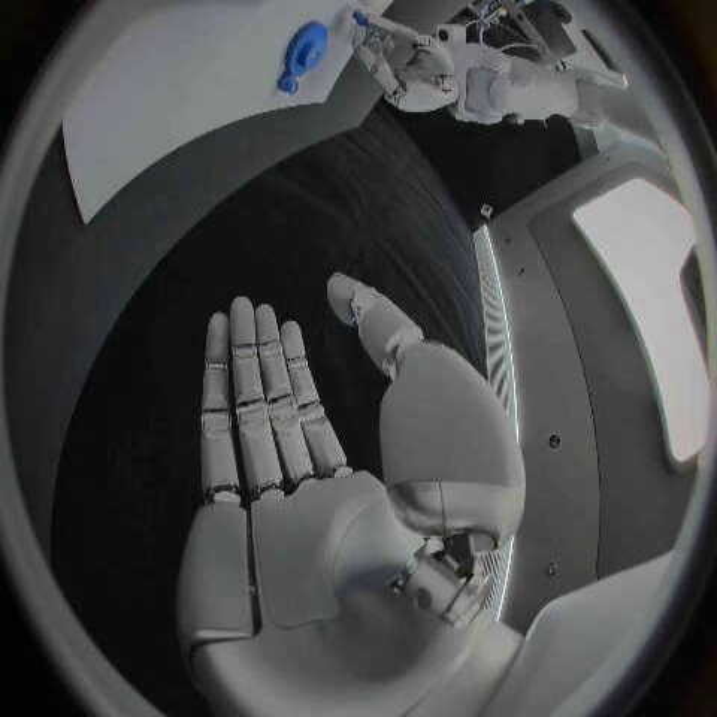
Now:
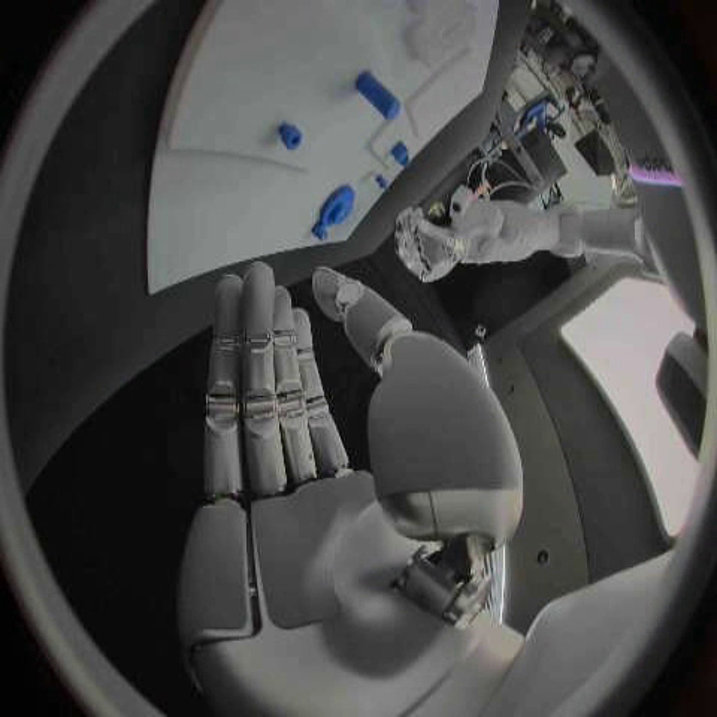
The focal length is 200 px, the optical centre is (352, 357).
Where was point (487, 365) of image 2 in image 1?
[495, 246]
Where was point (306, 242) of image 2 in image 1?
[274, 103]
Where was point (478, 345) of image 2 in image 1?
[484, 226]
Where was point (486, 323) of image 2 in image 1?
[492, 200]
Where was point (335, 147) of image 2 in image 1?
out of view
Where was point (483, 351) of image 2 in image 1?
[489, 232]
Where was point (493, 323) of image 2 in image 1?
[501, 200]
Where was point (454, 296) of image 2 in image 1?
[456, 172]
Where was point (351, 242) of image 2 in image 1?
[331, 103]
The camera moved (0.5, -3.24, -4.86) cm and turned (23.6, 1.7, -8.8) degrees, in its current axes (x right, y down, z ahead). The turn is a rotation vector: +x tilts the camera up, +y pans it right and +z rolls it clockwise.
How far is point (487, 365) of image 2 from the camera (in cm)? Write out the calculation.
Same point in image 1: (495, 246)
Lens distortion: too large to triangulate
Estimated depth ≈ 182.1 cm
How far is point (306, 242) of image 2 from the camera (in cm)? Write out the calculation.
Same point in image 1: (274, 103)
Lens distortion: too large to triangulate
Estimated depth ≈ 29.2 cm
